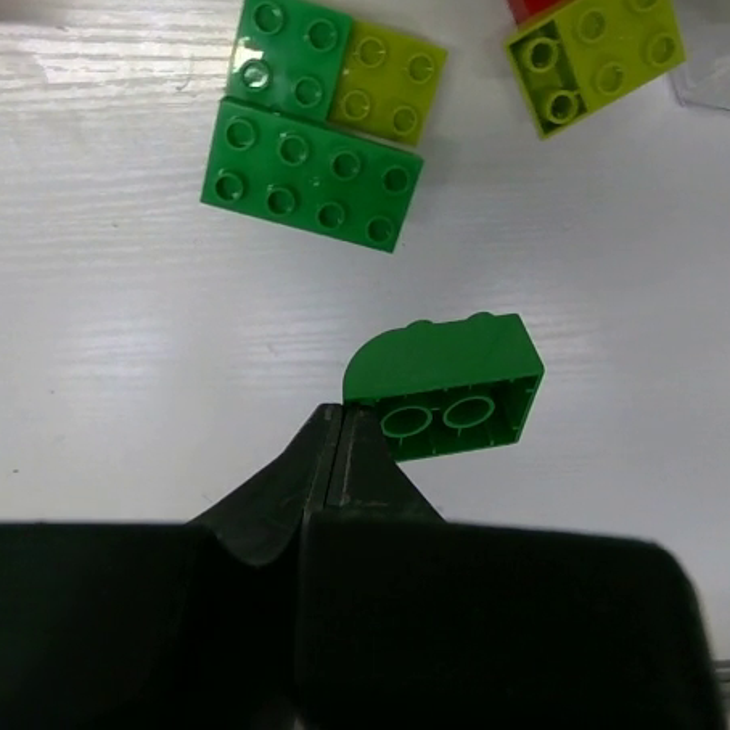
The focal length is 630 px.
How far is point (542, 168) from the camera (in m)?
0.234
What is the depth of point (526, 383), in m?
0.154
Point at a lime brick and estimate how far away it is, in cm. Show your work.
Location: (582, 55)
Edge pixels: (521, 87), (671, 7)
Size in pixels = √((671 - 521)² + (87 - 7)²) = 170 px
True size ≈ 4.7 cm
Depth = focal length × true size / size in pixels = 630 × 4.7 / 170 = 17.4 cm
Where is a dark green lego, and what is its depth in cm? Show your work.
Location: (449, 388)
Edge pixels: (344, 402), (543, 370)
Size in pixels = √((543 - 344)² + (402 - 370)²) = 202 px
True size ≈ 4.7 cm
Depth = focal length × true size / size in pixels = 630 × 4.7 / 202 = 14.7 cm
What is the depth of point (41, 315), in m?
0.244
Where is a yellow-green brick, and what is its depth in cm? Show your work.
Location: (389, 82)
Edge pixels: (343, 70), (433, 97)
Size in pixels = √((433 - 343)² + (97 - 70)²) = 94 px
True size ≈ 3.0 cm
Depth = focal length × true size / size in pixels = 630 × 3.0 / 94 = 20.1 cm
